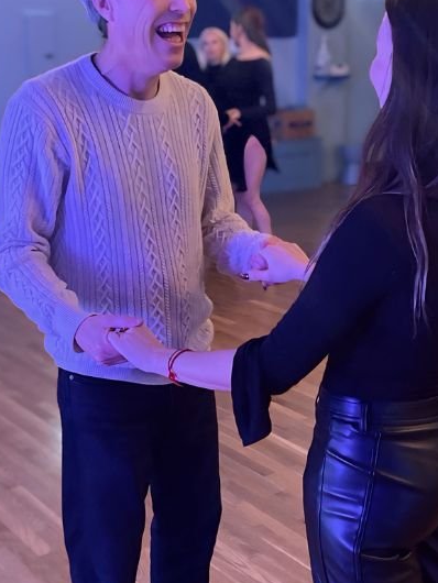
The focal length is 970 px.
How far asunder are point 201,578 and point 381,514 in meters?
0.84

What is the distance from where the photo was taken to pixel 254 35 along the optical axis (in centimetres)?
572

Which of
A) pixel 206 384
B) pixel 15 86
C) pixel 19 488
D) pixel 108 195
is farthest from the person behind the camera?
pixel 15 86

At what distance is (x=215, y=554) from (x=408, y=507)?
1547 mm

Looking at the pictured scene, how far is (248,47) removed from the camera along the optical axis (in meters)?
5.69

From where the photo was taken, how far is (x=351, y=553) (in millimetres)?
1334

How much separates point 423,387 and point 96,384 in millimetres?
671

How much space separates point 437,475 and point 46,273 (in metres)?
0.70

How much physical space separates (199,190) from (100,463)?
21.4 inches

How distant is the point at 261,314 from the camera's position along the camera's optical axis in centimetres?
516

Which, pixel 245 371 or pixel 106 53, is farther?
pixel 106 53

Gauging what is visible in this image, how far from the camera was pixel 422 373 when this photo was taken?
1.28m

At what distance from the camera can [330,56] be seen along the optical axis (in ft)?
32.0

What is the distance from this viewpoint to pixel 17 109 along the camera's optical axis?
167cm

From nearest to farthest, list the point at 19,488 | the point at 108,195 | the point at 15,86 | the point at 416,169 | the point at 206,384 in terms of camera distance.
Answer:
1. the point at 416,169
2. the point at 206,384
3. the point at 108,195
4. the point at 19,488
5. the point at 15,86

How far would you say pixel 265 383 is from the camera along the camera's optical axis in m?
1.32

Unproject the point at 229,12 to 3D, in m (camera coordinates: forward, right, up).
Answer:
(9.01, 0.10, 2.57)

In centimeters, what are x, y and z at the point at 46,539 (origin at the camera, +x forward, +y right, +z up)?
(286, -51, -73)

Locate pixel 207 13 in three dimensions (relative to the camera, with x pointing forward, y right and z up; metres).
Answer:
(8.90, -0.10, 2.52)

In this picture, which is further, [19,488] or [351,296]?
[19,488]

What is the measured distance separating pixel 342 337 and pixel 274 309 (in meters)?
4.00

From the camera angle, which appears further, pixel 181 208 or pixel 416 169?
pixel 181 208

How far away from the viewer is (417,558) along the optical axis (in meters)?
1.39
